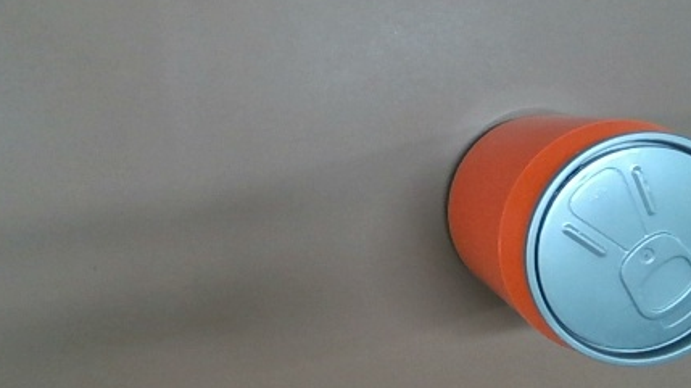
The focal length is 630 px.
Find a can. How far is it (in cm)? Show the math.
Position in the image: (609, 227)
Opposite edges: (551, 337), (652, 123)
Size in pixels = √((652 − 551)² + (337 − 123)²) = 237 px
True size ≈ 16.5 cm
Distance = focal length × true size ÷ size in pixels = 630 × 16.5 ÷ 237 = 43.9 cm
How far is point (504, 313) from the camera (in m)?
0.649
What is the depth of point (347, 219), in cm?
62.3
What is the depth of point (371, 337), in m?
0.643
